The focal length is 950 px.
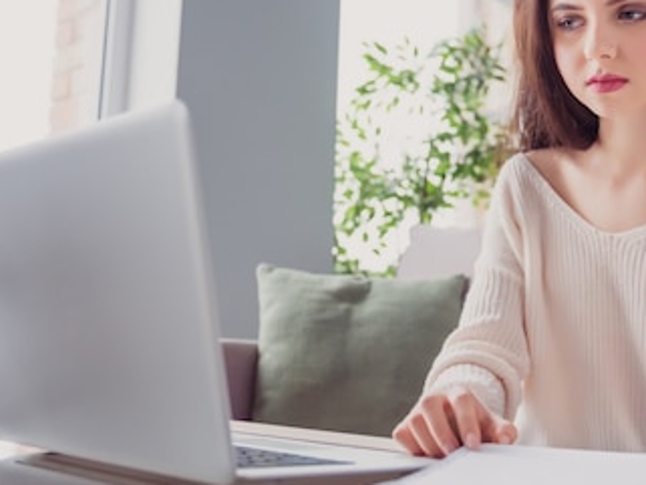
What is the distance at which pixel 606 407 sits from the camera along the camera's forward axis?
110 centimetres

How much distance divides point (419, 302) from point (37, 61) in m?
1.06

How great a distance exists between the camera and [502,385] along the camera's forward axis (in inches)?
40.7

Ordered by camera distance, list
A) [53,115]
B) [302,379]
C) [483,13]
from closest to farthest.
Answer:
[302,379]
[53,115]
[483,13]

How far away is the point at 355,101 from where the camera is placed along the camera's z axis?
2.80 m

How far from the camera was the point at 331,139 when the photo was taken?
2.62m

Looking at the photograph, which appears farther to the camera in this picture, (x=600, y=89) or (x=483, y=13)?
(x=483, y=13)

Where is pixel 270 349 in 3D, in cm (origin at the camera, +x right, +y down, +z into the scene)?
(-10, 22, 192)

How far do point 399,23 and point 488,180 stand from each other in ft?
2.03

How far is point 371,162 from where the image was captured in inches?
110

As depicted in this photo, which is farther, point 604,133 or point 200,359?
point 604,133

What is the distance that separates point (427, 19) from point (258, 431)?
8.56ft

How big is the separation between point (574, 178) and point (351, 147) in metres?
1.61

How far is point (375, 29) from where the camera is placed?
10.1ft

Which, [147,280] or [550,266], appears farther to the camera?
[550,266]

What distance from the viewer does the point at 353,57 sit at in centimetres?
296

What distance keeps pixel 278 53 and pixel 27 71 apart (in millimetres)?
631

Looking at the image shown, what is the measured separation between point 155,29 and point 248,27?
243 mm

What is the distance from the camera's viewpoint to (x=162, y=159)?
54cm

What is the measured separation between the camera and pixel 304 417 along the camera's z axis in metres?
1.85

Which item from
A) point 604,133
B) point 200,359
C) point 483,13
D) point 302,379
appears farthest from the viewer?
point 483,13

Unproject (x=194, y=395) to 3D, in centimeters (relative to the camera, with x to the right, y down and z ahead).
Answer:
(-7, 9, 56)

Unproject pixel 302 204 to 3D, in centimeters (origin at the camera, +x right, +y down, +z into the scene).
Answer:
(-5, -10, 253)
